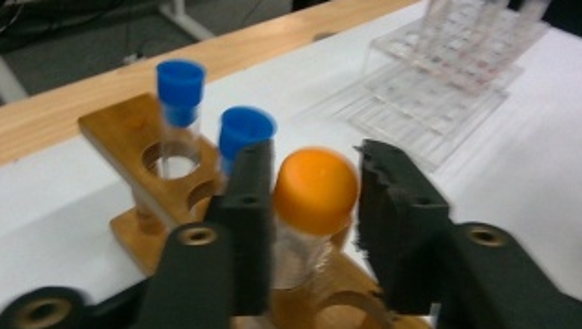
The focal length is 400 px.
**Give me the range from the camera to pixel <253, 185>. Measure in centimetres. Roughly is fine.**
Close to 8 cm.

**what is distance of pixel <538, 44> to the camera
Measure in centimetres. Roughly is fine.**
About 48 cm.

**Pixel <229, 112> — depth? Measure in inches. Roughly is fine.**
Its depth is about 4 in.

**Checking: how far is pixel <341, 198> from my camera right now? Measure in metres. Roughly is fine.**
About 0.09 m.

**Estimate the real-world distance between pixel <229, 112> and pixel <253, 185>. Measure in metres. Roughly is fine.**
It comes to 0.03 m.

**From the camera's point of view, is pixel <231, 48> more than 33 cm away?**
yep

